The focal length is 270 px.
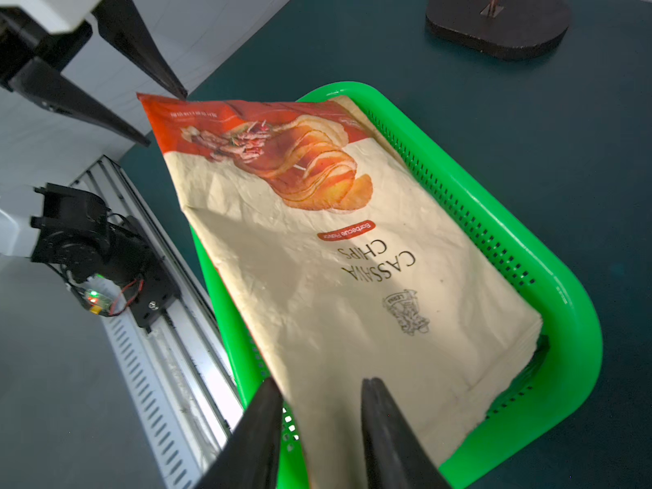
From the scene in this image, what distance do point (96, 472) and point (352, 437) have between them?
41.8 cm

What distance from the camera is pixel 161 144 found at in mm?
173

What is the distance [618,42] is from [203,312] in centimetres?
68.9

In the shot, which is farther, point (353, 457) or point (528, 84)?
point (528, 84)

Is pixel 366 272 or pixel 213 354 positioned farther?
pixel 213 354

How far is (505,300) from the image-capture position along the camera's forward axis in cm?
20.5

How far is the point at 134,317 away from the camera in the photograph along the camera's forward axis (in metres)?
0.391

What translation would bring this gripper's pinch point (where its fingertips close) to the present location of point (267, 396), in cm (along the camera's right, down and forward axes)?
(-1.4, -0.7, -1.5)

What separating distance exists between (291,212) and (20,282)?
636 mm

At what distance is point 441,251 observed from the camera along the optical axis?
0.687 ft

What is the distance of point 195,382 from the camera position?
34.3cm

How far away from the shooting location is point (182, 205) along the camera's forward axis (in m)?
0.155

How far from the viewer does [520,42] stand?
41.3 centimetres

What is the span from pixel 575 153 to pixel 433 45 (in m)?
0.287

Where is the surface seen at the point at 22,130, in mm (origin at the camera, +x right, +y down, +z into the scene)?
(-560, -196, 480)

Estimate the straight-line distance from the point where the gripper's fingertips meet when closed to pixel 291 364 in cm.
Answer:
1.3

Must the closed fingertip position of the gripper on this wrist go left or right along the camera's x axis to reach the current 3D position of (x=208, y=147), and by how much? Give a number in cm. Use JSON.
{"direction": "left", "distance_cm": 8.1}

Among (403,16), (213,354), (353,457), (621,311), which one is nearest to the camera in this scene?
(353,457)

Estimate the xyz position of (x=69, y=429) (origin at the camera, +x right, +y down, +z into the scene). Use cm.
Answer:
(-34.4, 23.0, 36.0)

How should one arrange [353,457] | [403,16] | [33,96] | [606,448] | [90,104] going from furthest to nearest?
[403,16], [606,448], [90,104], [33,96], [353,457]

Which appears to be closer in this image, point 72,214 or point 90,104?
point 90,104

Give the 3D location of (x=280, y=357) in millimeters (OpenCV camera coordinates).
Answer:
(-17, 39, 101)

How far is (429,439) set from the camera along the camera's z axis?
0.454ft

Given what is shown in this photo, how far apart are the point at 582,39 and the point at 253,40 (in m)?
0.620

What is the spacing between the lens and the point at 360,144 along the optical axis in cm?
25.6

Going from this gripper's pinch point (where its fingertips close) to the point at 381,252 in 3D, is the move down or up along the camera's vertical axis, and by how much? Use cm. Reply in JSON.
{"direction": "up", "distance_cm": 4.3}

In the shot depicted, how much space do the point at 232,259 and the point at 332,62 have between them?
20.83 inches
